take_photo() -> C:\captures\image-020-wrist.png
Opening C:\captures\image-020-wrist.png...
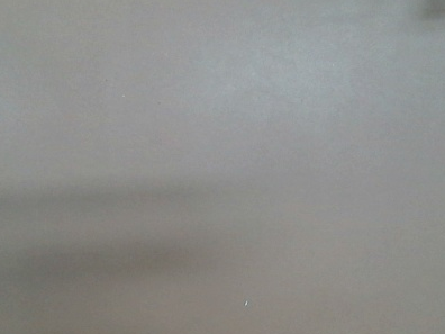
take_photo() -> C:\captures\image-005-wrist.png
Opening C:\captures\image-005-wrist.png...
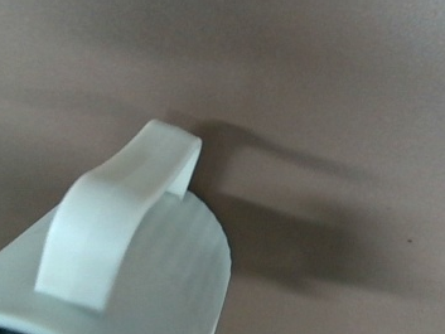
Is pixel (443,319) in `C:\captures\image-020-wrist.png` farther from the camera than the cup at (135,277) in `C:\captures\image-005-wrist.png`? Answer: Yes
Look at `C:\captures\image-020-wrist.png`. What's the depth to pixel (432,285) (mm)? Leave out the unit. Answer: 632
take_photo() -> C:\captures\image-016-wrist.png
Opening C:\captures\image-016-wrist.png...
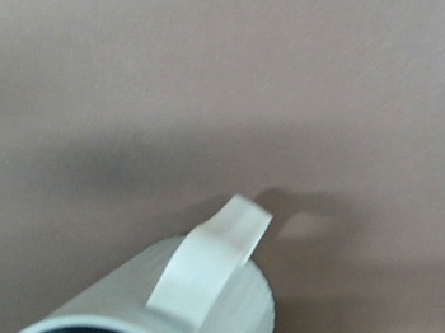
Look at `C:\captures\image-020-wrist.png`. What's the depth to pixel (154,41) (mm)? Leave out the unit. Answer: 592
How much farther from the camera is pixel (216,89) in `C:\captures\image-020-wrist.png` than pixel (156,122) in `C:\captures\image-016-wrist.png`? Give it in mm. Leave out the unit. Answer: 373
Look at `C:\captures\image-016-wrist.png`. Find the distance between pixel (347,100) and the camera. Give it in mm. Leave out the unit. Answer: 212
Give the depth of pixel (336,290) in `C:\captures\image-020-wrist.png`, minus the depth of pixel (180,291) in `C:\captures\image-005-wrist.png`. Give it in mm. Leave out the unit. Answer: 479
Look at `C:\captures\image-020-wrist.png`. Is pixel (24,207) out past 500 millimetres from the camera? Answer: Yes
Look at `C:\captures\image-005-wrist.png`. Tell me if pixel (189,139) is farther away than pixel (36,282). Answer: Yes
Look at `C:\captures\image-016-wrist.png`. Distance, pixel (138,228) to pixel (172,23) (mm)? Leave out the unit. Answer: 93
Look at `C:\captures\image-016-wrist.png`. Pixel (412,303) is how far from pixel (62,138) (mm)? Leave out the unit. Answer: 179
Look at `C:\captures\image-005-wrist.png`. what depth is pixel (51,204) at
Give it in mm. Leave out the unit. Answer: 217
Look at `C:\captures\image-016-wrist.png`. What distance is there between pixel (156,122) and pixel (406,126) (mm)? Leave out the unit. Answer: 110
